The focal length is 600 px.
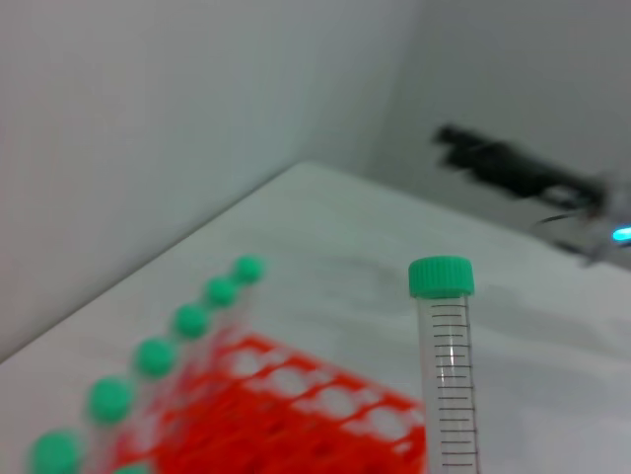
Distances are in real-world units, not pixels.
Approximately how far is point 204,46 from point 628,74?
0.88 m

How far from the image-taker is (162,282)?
62.6 cm

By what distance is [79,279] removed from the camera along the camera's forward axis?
538mm

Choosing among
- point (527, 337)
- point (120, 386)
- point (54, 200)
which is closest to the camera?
point (120, 386)

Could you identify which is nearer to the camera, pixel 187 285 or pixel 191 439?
pixel 191 439

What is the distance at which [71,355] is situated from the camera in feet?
1.67

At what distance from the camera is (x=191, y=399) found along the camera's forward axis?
1.415 feet

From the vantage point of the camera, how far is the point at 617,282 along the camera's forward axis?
0.85 metres

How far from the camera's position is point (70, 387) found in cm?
47.8

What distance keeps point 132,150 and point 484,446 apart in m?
0.41

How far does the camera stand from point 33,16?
390 millimetres

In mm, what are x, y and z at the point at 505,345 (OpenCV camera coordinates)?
(215, 116, 662)

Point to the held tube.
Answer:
(446, 375)

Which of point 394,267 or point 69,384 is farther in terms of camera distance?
point 394,267

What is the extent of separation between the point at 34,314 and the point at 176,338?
17.7 centimetres

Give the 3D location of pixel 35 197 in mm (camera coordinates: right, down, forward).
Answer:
(-202, -32, 450)

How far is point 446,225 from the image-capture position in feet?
2.96

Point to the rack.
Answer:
(296, 420)

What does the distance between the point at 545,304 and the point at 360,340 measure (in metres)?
0.28
